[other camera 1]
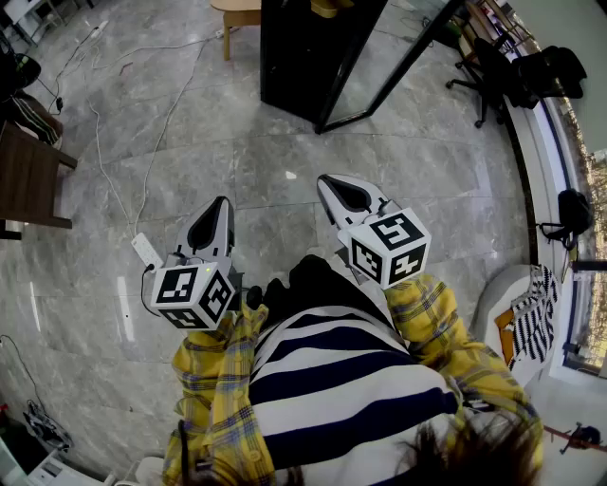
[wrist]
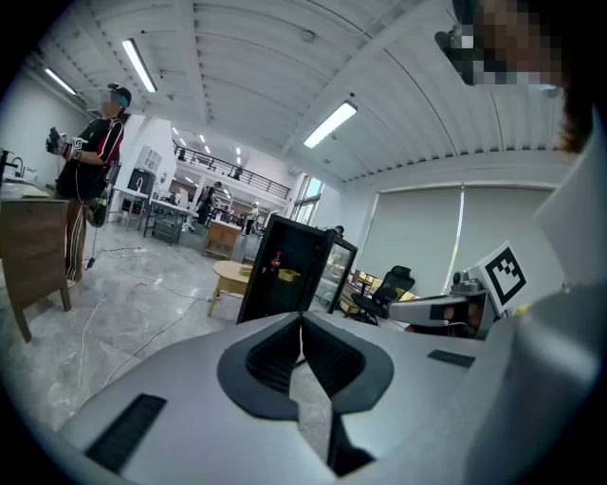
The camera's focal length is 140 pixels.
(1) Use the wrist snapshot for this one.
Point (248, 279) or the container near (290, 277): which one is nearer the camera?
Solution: container near (290, 277)
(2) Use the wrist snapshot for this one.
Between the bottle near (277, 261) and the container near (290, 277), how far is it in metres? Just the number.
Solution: 0.13
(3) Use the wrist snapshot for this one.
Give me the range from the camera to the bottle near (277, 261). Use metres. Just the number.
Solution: 0.91
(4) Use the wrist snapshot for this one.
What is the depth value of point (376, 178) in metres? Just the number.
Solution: 2.81
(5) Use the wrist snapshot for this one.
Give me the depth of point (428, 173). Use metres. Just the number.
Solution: 1.78
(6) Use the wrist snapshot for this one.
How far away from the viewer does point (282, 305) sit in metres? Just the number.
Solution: 0.93
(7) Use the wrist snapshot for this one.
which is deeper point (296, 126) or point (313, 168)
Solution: point (313, 168)
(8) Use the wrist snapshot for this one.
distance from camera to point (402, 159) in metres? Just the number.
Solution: 2.04
